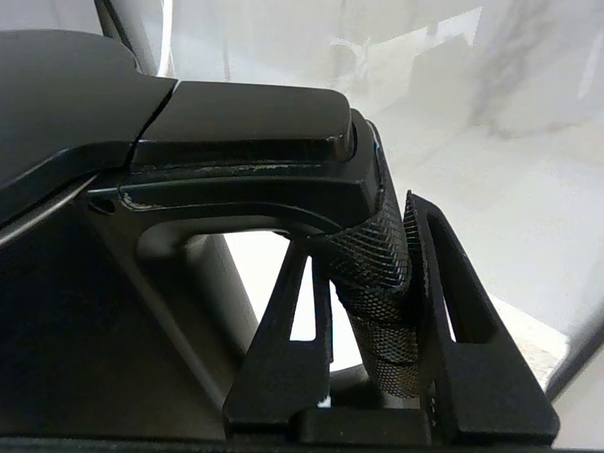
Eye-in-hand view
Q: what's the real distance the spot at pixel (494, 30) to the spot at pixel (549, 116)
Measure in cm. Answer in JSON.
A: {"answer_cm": 6.2}
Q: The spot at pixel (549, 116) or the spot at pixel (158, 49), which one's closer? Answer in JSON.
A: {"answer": "spot at pixel (549, 116)"}
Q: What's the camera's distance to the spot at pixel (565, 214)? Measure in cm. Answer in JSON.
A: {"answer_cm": 26.4}
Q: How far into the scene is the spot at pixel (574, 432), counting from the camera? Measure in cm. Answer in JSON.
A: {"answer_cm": 35.0}
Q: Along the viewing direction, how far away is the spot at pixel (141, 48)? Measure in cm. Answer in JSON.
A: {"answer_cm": 47.6}
